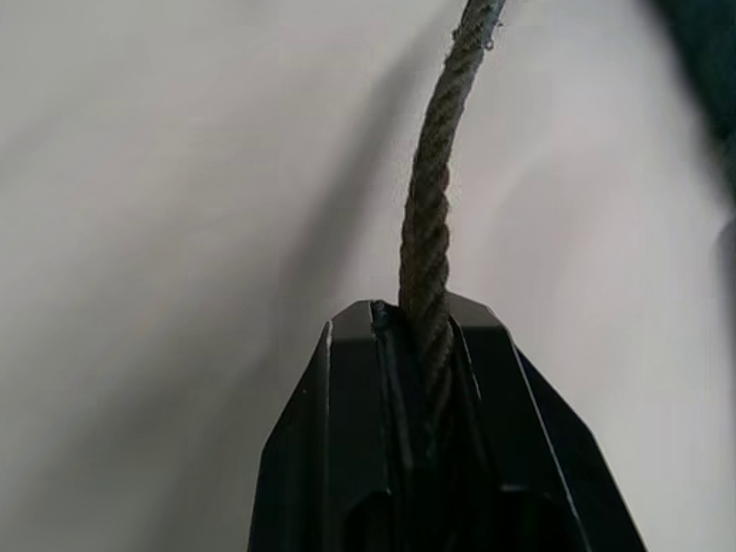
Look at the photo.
The image puts the belt located at column 432, row 205 at a depth of 3.2 inches.
The image puts the spot at column 302, row 226 at a depth of 5.0 inches.
The image puts the spot at column 225, row 259 at a depth of 4.7 inches.
